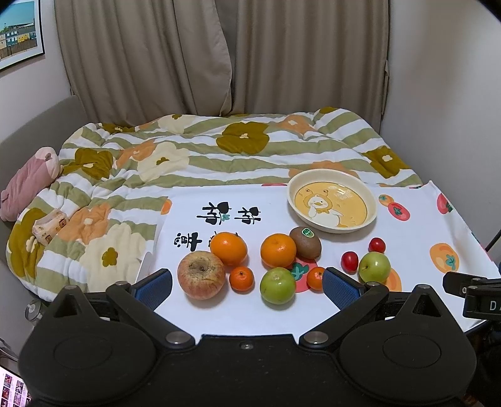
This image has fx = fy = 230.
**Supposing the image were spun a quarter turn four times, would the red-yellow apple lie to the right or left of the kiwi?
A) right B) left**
B

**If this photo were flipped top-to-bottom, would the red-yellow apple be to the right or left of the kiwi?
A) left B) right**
A

